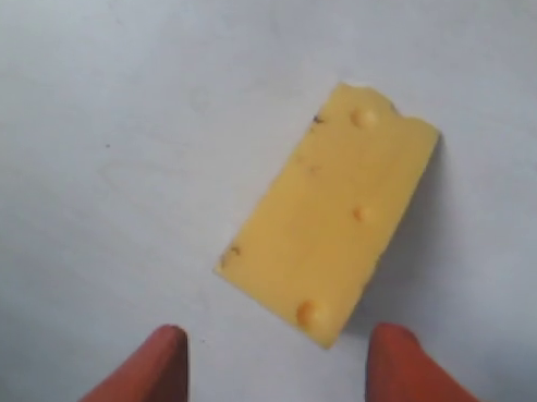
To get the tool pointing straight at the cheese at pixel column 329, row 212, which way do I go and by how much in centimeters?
right: 1.2, up: 2.8
